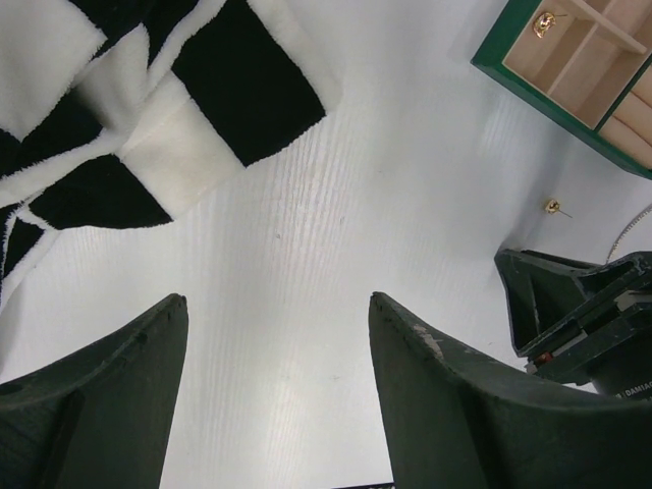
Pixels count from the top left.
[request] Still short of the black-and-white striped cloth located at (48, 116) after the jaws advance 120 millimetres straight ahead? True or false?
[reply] False
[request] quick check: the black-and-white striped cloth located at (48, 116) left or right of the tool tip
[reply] Left
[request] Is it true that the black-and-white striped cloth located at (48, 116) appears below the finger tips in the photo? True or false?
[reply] False
